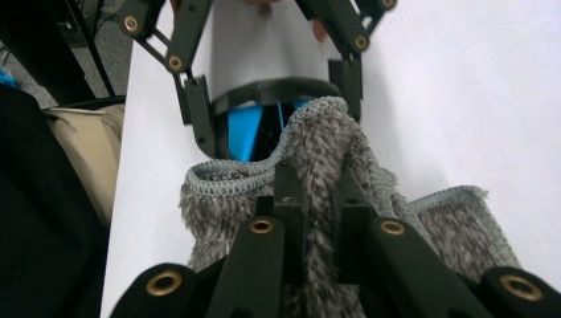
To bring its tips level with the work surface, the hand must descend 5 centimetres.
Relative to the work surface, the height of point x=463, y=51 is 0 centimetres.
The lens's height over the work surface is 15 centimetres.
